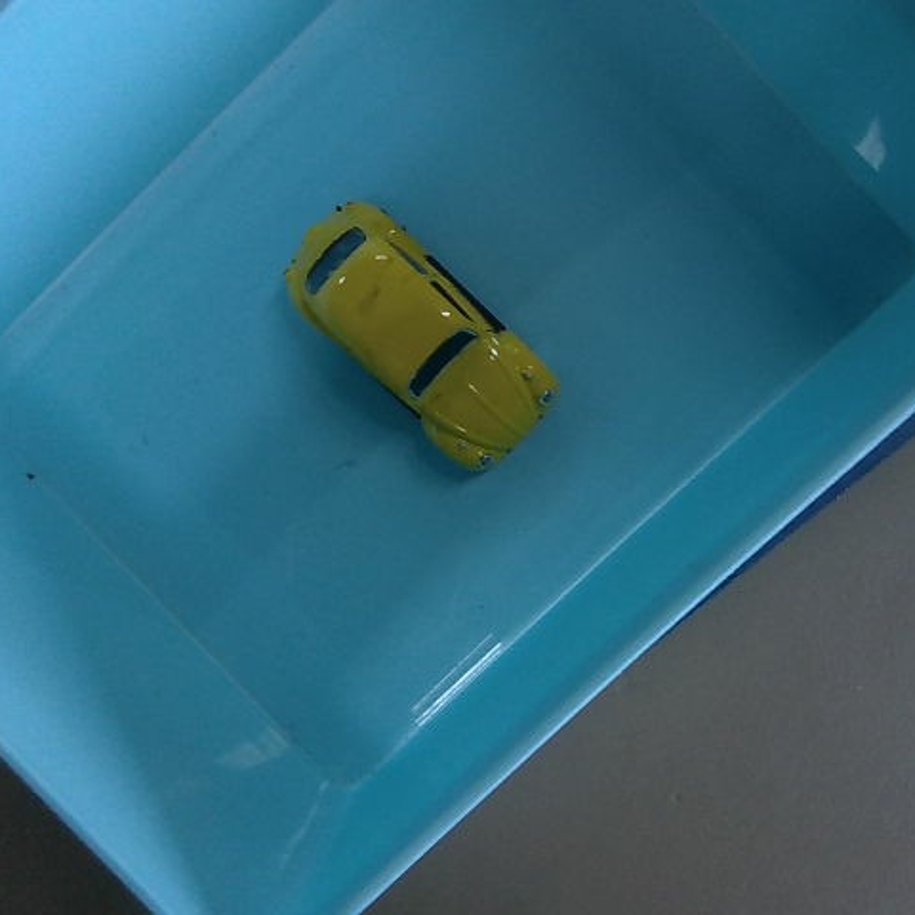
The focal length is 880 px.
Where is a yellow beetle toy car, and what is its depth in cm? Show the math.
Pixel: (363, 281)
Edges: (310, 228), (523, 436)
Size in the image = sqrt((523 - 310)^2 + (436 - 228)^2) = 298 px
Physical size: about 10.5 cm
Distance from the camera = focal length * physical size / size in the image = 880 * 10.5 / 298 = 31.0 cm
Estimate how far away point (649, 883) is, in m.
0.35
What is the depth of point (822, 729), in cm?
34.5
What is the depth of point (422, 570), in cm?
34.0
